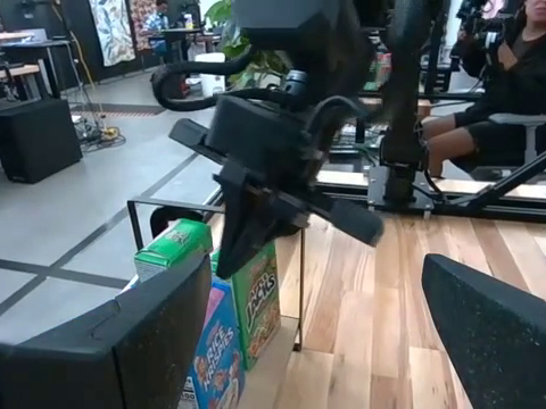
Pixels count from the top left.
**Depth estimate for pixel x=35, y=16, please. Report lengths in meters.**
3.617 meters

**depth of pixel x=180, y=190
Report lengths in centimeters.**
273.4 centimeters

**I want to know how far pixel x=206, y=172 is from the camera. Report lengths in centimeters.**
303.1 centimeters

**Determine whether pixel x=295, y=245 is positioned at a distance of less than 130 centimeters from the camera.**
yes

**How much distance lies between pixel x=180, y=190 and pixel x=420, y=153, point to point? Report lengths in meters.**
2.284 meters

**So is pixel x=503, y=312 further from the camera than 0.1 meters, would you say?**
no

